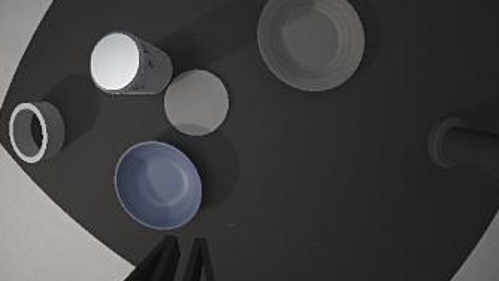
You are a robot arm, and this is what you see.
Question: For a straight-on approach to the can, what lateral and vertical repositioning does the gripper need first?
Answer: Left 102 mm and up 49 mm

Question: Quick one: fingertip distance to the plate at (311, 38)?
Answer: 342 mm

Question: Distance, please: fingertips to the bowl at (157, 186).
Answer: 320 mm

Question: need to line the fingers up with point (341, 26), which way, left or right?
Answer: Right

Question: After going 100 mm forward, am I still short of the coaster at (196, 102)?
Answer: Yep

Question: As viewed from the wrist camera, by how much is point (341, 26) above or below the gripper's line?
Answer: Up 90 mm

Question: How far does the camera sit from the can?
Answer: 243 mm

Question: fingertips to point (199, 223) under 200 mm?
Answer: Nope

